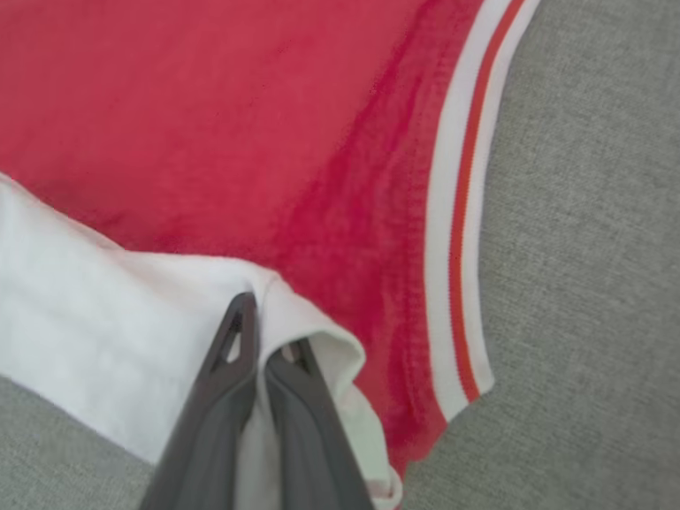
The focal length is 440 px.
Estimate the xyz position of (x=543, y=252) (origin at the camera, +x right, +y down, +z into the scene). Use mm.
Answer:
(62, -1, 148)

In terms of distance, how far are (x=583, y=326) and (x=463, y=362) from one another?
0.124 feet

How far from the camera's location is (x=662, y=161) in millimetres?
151

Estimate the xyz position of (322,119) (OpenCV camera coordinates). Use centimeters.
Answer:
(-0.6, -4.6, 14.9)

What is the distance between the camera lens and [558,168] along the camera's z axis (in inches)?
5.92

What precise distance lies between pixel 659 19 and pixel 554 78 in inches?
1.61

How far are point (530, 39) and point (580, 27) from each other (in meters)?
0.017

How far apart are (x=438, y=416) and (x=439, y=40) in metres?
0.120

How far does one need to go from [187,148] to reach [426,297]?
0.097 m

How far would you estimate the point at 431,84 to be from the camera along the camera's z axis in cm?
14.6

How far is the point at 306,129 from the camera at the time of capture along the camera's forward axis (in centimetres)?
14.8

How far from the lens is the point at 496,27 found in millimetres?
148

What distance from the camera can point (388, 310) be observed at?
0.140m

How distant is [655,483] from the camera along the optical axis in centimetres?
14.3

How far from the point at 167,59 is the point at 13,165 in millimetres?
75

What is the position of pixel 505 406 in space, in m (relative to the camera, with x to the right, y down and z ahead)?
(0.050, 0.046, 0.144)

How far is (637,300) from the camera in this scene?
0.480ft

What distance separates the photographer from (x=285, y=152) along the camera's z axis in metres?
0.148
